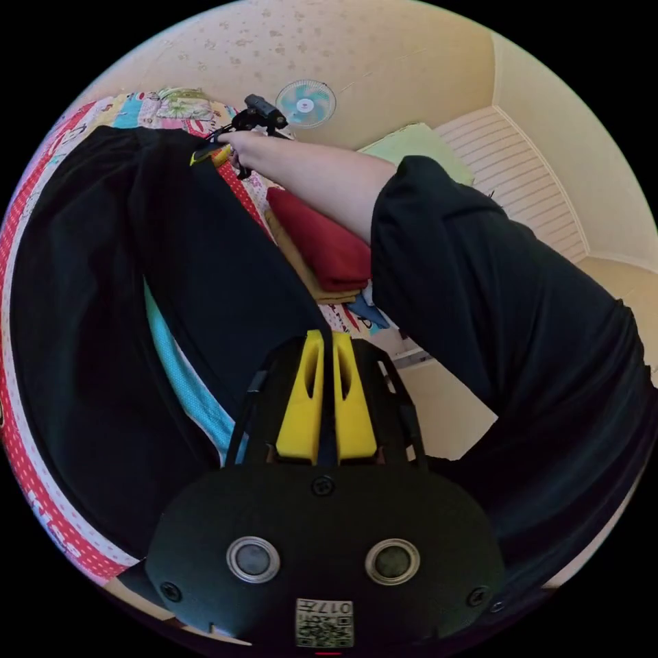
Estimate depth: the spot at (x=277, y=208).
553 mm
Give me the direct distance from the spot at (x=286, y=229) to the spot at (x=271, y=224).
63 mm
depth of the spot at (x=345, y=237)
599 mm
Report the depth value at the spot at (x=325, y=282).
527 mm
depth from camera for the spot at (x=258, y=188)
582 mm
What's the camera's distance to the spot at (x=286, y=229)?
554 mm
